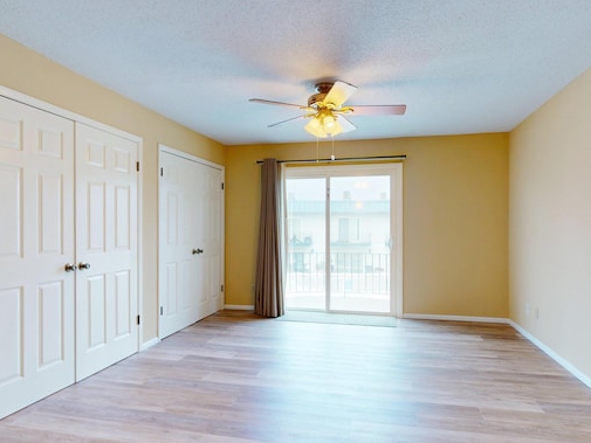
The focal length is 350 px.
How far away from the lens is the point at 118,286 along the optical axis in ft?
10.9

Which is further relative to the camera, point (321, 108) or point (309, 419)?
point (321, 108)

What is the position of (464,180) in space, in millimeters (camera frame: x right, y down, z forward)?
(2198, -527, 4516)

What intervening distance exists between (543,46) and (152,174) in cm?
355

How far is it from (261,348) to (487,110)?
3.39m

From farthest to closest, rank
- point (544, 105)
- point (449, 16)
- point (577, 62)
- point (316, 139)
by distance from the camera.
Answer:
point (316, 139) > point (544, 105) > point (577, 62) > point (449, 16)

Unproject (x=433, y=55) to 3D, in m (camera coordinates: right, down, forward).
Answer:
(0.98, -1.17, 2.53)

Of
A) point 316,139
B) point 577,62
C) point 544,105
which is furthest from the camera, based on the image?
point 316,139

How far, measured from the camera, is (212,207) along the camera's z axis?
5.06 meters

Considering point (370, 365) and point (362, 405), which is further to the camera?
point (370, 365)

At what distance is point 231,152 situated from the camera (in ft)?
17.7

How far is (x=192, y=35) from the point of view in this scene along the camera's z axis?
238 cm

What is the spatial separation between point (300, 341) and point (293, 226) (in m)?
1.91

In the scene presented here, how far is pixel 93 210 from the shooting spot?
120 inches

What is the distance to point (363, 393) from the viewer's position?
252 cm

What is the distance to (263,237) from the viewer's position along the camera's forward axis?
16.4ft

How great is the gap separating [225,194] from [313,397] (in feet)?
11.7

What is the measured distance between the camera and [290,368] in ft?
9.90

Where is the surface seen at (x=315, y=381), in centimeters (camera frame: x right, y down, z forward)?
(16, 129, 274)

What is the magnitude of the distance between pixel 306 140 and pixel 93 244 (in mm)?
3021

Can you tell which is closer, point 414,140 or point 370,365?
point 370,365

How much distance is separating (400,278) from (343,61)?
302 centimetres

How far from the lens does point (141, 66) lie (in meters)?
2.82
